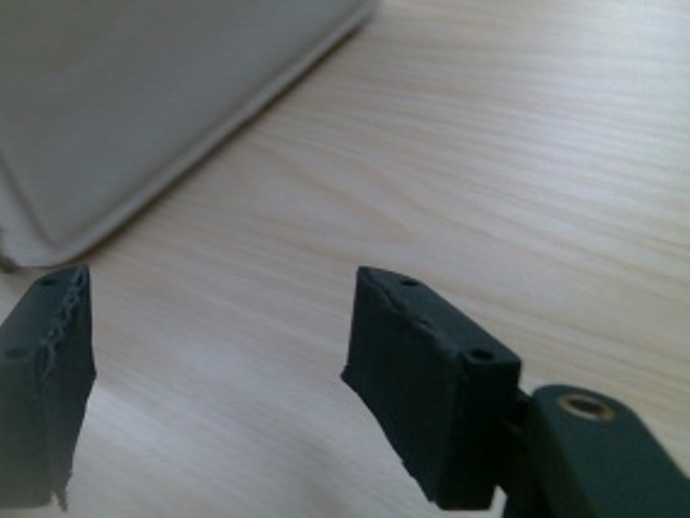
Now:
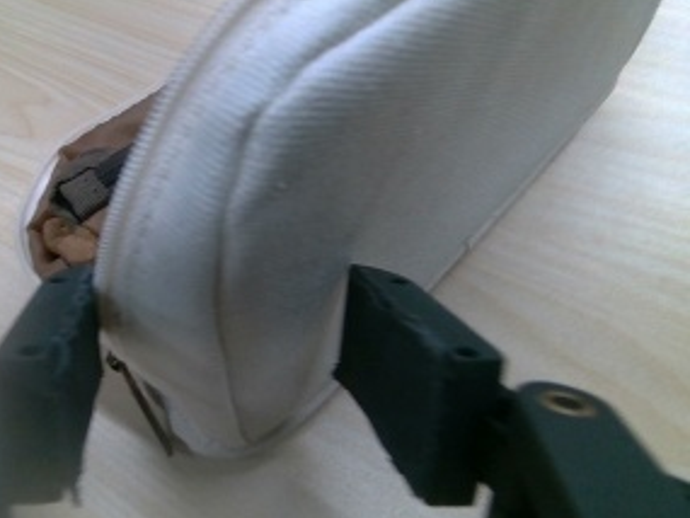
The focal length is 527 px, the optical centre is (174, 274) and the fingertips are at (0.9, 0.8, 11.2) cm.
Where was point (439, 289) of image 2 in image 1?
[226, 147]
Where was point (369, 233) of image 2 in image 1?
[103, 59]
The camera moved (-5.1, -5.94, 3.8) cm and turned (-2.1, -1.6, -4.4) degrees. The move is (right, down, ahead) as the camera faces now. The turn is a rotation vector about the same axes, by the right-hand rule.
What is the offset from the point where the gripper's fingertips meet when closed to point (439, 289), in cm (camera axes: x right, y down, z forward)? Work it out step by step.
In image 1: (226, 147)
Lens distortion: small
Without the rotation = (226, 147) rotated by (2.1, 1.6, 4.4) degrees = (252, 131)
Parallax in x = 252 - 439 = -187 px
Pixels from centre = 252 - 174 = 78 px
Depth = (focal length * move right - pixels from centre * move ahead) / parallax = (527 * (-5.1) - 78 * 3.8) / (-187) = (-2687.7 - 296.4) / (-187) = -2984.1 / (-187) = 16.0 cm
Right of the camera = (x - centre x) * depth / focal length = (439 - 174) * 16.0 / 527 = 8.0 cm
Down from the camera = (y - centre y) * depth / focal length = (289 - 274) * 16.0 / 527 = 0.5 cm
Offset = (right, down, depth) - fingertips = (8.0, 0.5, 16.0) - (0.9, 0.8, 11.2) = (7.1, -0.3, 4.8) cm
Between the fingers? no
